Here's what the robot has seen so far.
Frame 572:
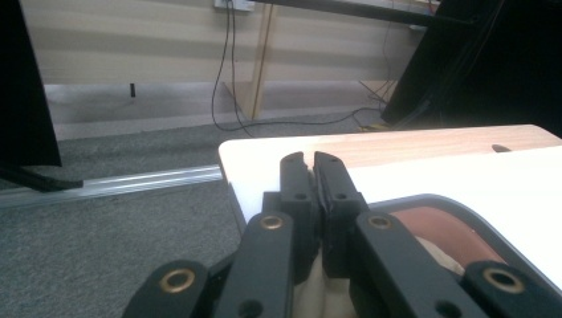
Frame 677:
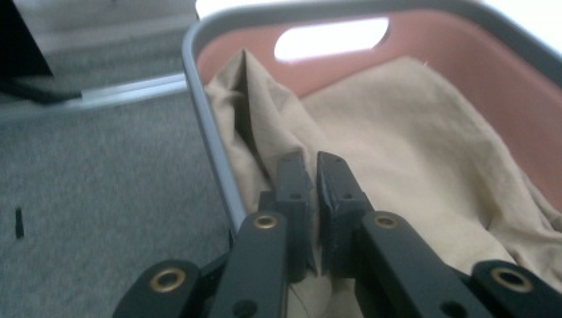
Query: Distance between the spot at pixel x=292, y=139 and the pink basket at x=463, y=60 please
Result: Approximately 6.6 inches.
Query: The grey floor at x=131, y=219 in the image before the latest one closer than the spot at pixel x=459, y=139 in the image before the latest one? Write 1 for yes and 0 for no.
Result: 0
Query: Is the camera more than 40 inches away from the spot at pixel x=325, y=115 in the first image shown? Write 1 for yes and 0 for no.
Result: 1
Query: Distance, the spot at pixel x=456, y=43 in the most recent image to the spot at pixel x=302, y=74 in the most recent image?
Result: roughly 4.3 inches
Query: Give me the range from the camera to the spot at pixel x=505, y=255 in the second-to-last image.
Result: That's 7.9 inches.
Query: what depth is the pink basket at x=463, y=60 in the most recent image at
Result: Estimated at 7.8 inches.
